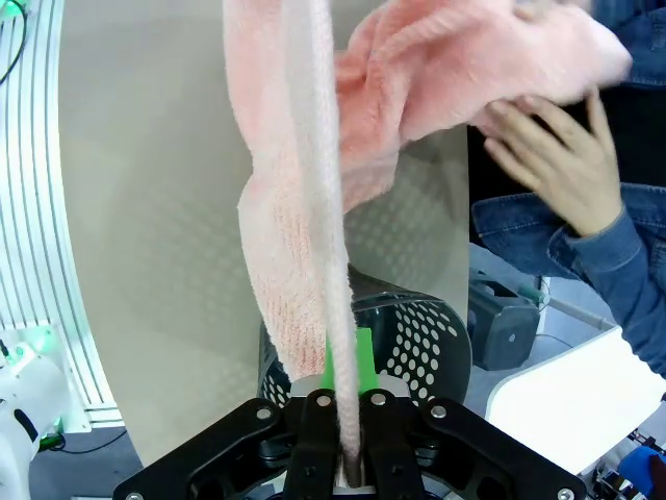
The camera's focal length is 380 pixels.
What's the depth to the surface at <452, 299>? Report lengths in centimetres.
The depth is 60.8 cm.
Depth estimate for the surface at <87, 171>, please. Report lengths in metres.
Estimated at 0.406 m.
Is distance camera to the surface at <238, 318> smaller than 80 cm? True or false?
True.
